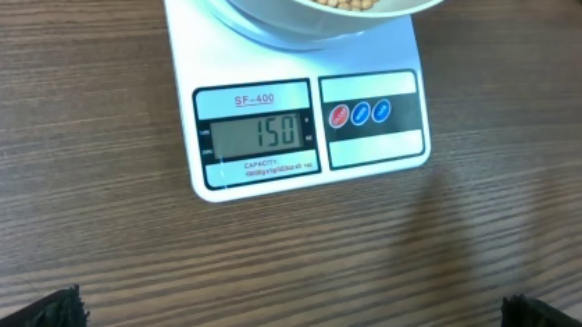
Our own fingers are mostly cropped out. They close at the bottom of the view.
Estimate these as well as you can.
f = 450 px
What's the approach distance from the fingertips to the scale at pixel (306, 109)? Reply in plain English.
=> For the fingertips to be even with the scale at pixel (306, 109), the arm must advance 7.0 inches.
